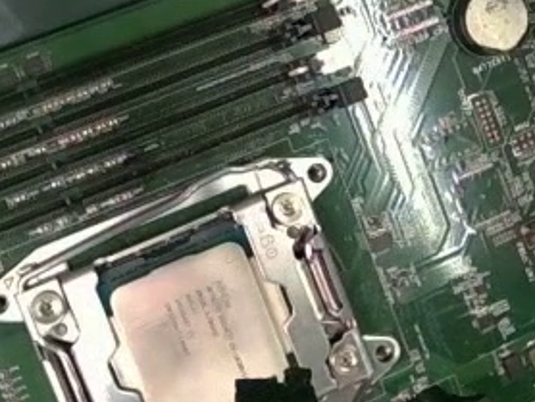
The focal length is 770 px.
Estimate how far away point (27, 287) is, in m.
0.203
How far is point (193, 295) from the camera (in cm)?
20.4
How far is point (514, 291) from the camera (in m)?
0.229
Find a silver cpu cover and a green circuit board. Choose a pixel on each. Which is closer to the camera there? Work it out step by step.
Silver cpu cover: pixel (145, 327), depth ~ 20.3 cm
Green circuit board: pixel (464, 149), depth ~ 22.7 cm
Comparison: 20.3 < 22.7
Closer: silver cpu cover
